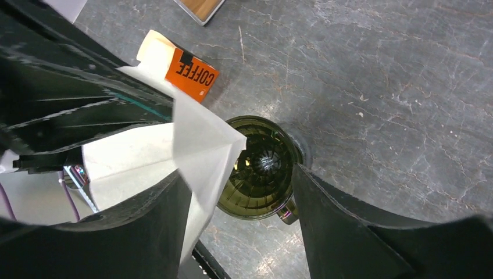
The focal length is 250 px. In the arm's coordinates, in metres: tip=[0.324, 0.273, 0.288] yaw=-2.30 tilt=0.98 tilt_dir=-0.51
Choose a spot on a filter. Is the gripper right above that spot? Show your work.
Filter: pixel (194, 146)
Going straight down, the gripper lands at: (242, 169)
Offset right in the image ≈ -0.020 m
Offset up in the image ≈ 0.014 m
Image right, in the arm's axes = (cos(yaw), sin(yaw)) = (cos(-2.30), sin(-2.30)) = (-0.666, -0.746)
Image up, in the arm's axes = (-sin(yaw), cos(yaw)) = (0.746, -0.666)
Move = offset right × image right + offset up × image up = -0.020 × (-0.666, -0.746) + 0.014 × (0.746, -0.666) = (0.024, 0.006) m
New position = tip + move = (0.324, 0.273) + (0.024, 0.006) = (0.348, 0.279) m
Length of the move = √(0.024² + 0.006²) = 0.025 m
Lined up (within 0.02 m)? 0.025 ≥ 0.02, so no
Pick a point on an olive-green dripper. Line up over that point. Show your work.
Olive-green dripper: pixel (264, 175)
Going straight down, the gripper lands at: (242, 169)
Offset right in the image ≈ -0.030 m, after correcting for the viewing angle (in raw pixels, the point is right of the landing spot)
Offset up in the image ≈ -0.017 m
Image right, in the arm's axes = (cos(yaw), sin(yaw)) = (cos(-2.30), sin(-2.30)) = (-0.666, -0.746)
Image up, in the arm's axes = (-sin(yaw), cos(yaw)) = (0.746, -0.666)
Move = offset right × image right + offset up × image up = -0.030 × (-0.666, -0.746) + (-0.017) × (0.746, -0.666) = (0.007, 0.034) m
New position = tip + move = (0.324, 0.273) + (0.007, 0.034) = (0.331, 0.307) m
Length of the move = √(0.007² + 0.034²) = 0.035 m
Lined up to begin with (within 0.02 m)? 0.035 ≥ 0.02, so no
